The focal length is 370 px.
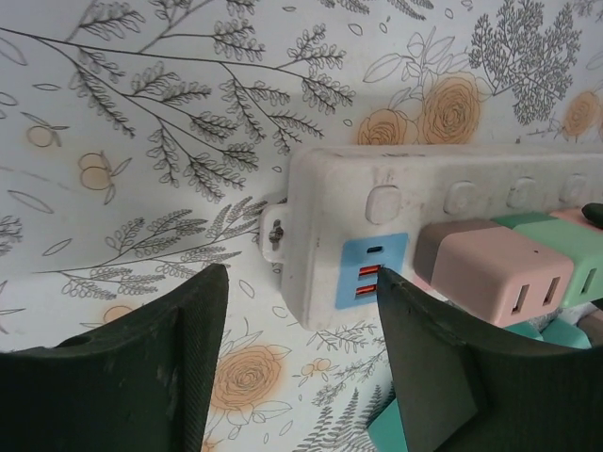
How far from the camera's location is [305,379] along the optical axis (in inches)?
8.60

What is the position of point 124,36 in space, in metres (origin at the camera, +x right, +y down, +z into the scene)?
(-0.056, -0.062, 0.118)

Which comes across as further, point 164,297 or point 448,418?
point 164,297

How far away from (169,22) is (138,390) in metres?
0.11

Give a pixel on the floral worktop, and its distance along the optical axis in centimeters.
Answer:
[142, 141], 13.2 centimeters

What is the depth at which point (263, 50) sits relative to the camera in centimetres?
13.7

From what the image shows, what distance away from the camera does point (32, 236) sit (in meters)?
0.13

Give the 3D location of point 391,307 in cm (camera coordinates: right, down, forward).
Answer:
(3.0, 2.6, 11.9)

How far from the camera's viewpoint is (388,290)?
0.406ft

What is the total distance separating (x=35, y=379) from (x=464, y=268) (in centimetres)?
13.7

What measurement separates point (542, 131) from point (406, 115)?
0.10 m

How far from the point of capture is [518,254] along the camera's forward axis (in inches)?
5.53

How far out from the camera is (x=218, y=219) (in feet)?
0.51

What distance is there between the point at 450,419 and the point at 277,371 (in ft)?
0.48

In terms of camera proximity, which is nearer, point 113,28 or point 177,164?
point 113,28

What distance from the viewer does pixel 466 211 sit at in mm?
169

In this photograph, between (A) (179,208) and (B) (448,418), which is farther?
(A) (179,208)

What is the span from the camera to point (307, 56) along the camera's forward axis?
0.474 feet
